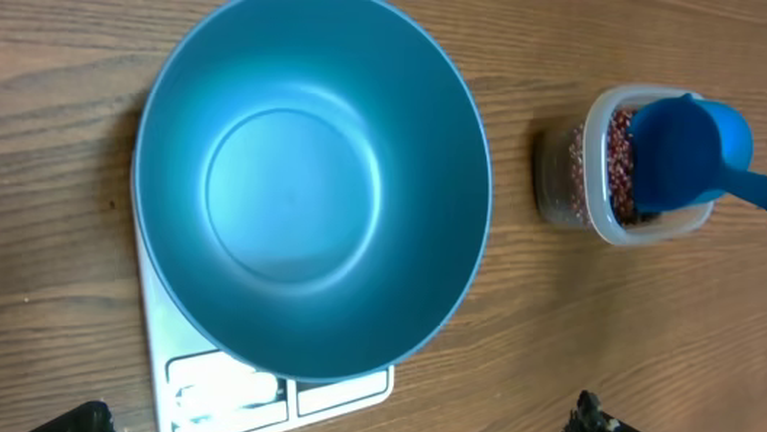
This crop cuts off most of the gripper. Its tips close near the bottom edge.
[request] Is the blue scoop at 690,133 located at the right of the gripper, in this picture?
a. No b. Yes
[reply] b
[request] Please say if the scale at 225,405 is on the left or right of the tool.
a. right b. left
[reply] b
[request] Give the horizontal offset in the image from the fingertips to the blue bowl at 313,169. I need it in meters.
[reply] Left by 0.020 m
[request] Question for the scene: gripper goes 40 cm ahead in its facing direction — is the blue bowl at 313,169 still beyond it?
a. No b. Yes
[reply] a
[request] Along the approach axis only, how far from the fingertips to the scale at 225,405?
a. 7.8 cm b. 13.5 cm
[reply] b
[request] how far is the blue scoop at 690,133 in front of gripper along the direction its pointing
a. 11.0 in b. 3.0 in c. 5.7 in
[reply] a
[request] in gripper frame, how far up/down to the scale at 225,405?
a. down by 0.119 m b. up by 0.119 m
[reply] a
